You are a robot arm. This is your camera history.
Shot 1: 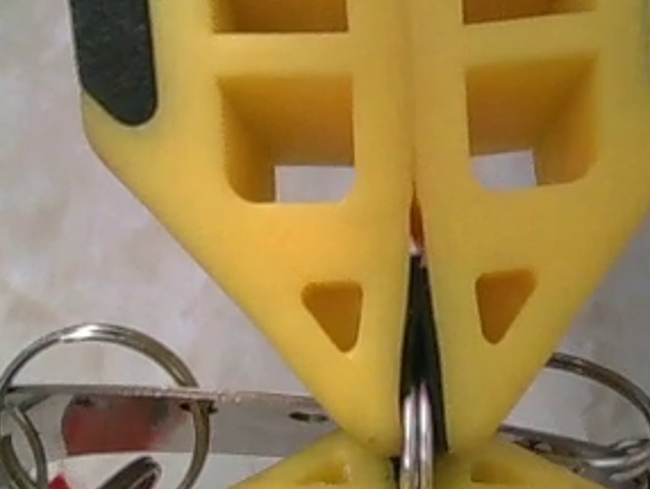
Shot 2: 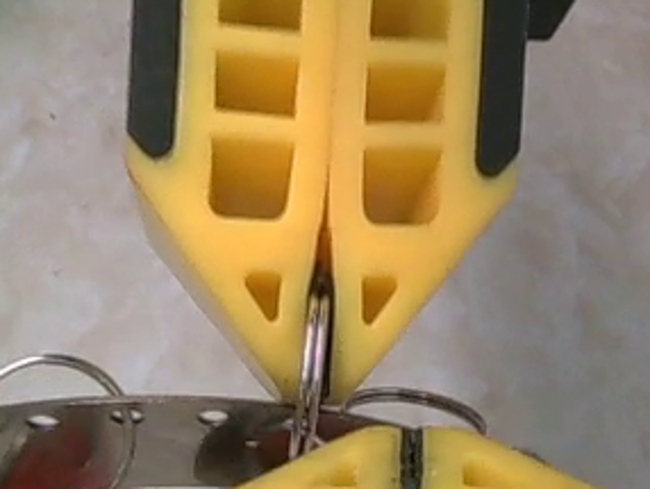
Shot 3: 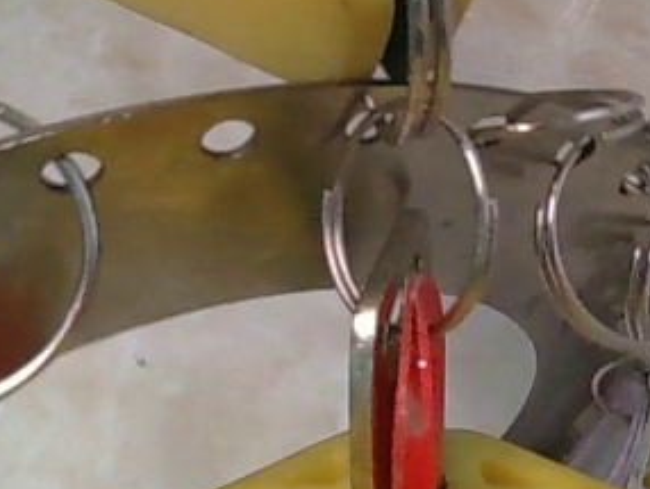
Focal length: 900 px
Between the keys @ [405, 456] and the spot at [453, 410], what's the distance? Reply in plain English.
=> Between the keys @ [405, 456] and the spot at [453, 410], the distance is 30.0 cm.
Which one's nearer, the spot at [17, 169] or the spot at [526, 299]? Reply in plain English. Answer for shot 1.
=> For the spot at [17, 169] versus the spot at [526, 299], closer to the camera is the spot at [526, 299].
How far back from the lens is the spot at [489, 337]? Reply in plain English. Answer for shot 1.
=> Seen from the camera, the spot at [489, 337] lies at a depth of 7.7 cm.
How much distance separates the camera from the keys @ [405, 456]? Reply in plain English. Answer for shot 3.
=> The distance between the lens and the keys @ [405, 456] is 6.2 cm.
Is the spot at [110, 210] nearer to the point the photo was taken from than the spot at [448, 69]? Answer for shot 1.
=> No
